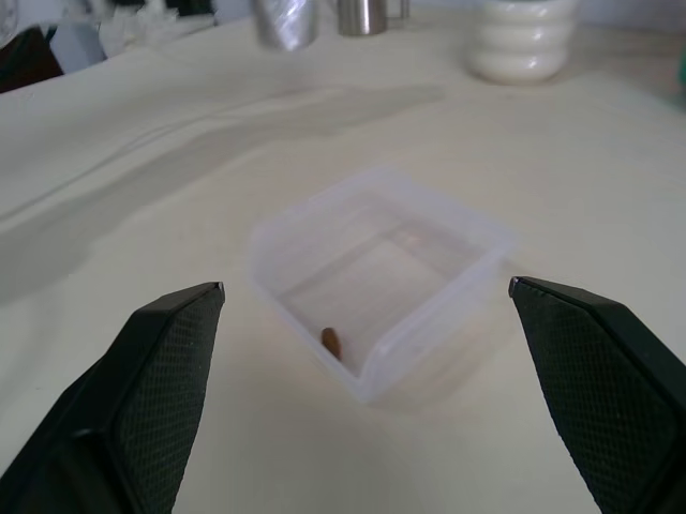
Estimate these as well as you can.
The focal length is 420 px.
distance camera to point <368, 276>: 248 millimetres.
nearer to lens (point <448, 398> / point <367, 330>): Point <448, 398>.
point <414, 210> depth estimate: 288 millimetres.
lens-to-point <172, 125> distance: 431 millimetres.
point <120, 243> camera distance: 296 millimetres.
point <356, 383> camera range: 190 millimetres.
